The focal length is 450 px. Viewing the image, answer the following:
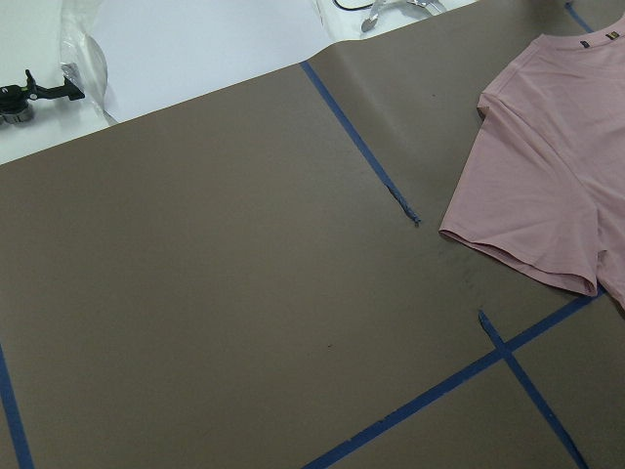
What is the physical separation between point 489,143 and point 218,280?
0.346 meters

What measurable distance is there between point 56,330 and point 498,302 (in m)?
0.413

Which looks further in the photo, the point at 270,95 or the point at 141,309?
the point at 270,95

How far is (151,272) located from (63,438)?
15.4cm

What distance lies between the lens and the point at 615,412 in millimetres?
408

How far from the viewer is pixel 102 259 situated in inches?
17.13

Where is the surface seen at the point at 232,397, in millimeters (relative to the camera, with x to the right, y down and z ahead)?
(-69, 138, 391)

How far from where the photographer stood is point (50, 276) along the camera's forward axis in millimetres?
424

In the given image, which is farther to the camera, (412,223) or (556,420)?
(412,223)

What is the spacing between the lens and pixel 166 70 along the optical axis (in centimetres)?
66.3

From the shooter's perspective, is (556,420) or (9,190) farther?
(9,190)

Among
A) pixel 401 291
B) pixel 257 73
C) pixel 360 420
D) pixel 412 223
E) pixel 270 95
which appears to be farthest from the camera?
pixel 257 73

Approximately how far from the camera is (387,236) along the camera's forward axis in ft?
1.535

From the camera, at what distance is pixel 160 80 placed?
2.147 ft

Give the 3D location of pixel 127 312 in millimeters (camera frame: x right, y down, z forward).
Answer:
(-170, 69, 415)

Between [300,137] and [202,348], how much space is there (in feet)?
0.830

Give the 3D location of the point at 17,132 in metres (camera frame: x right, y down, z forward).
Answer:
(-0.394, -0.139, 0.602)

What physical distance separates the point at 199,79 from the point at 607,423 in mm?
637

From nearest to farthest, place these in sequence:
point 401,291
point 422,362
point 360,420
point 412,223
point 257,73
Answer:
1. point 360,420
2. point 422,362
3. point 401,291
4. point 412,223
5. point 257,73

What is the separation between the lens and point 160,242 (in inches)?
17.60

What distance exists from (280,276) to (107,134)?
0.250 m

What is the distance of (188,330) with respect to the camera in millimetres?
412

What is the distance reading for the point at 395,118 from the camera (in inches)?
21.07
